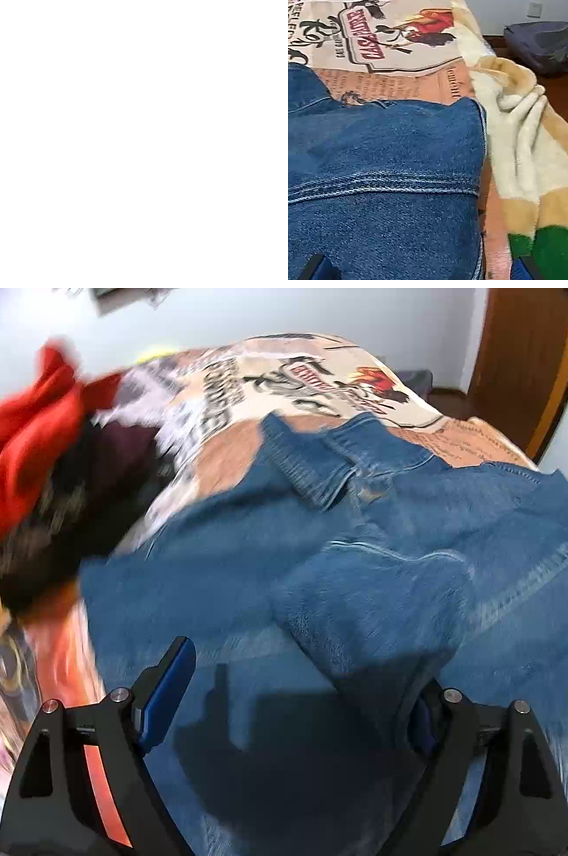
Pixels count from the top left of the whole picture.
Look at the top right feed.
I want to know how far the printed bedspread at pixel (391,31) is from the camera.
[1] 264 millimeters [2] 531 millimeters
2
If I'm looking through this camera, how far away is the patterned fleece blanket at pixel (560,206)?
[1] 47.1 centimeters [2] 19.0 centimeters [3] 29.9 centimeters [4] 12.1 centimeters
2
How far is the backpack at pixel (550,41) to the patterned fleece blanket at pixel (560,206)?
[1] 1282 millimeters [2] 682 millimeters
1
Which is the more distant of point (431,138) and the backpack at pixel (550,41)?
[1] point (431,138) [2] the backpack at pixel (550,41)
2
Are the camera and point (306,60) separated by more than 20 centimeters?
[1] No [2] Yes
2
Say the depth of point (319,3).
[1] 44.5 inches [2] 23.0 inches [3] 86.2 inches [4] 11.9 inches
2
